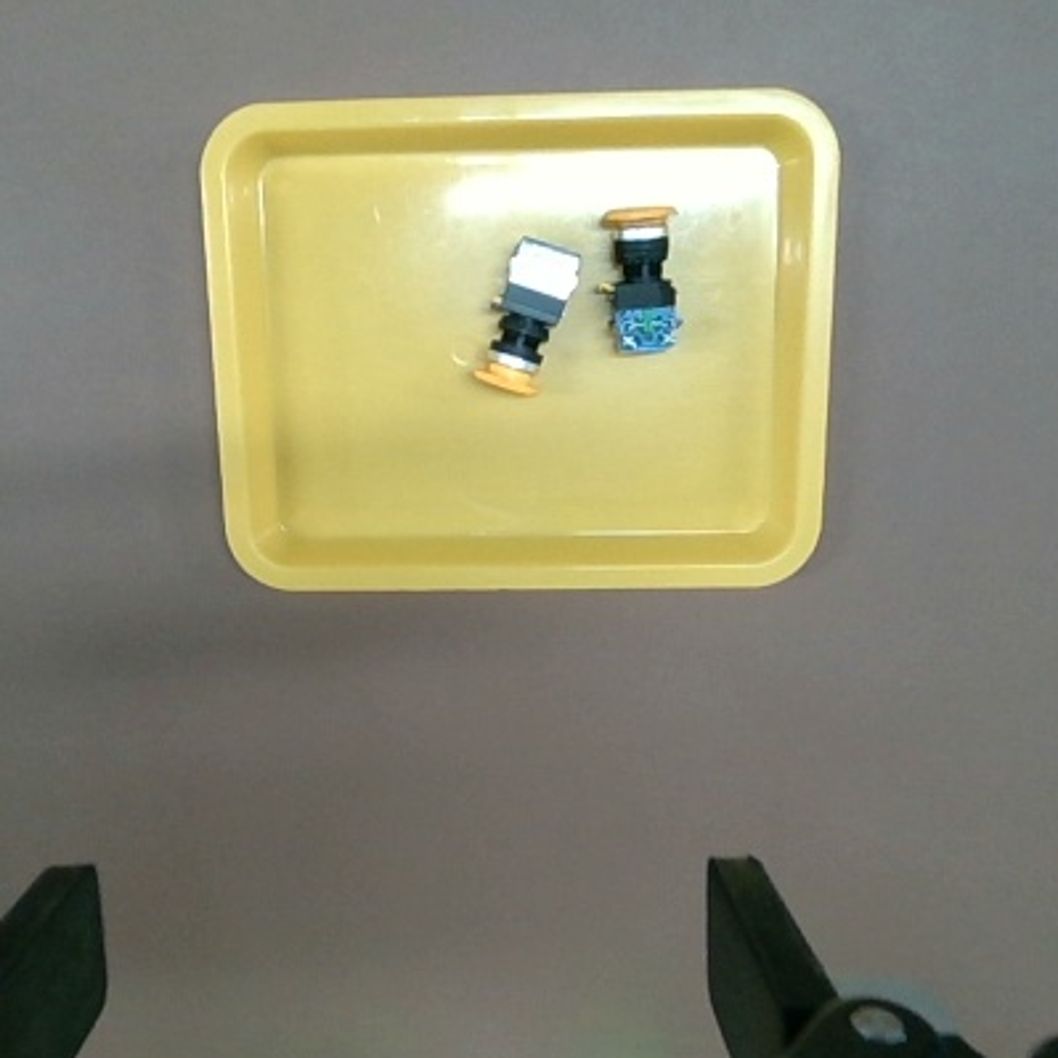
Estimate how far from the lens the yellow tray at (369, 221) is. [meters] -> 0.565 m or so.
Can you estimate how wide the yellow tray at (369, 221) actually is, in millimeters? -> Around 331 mm, I'd say.
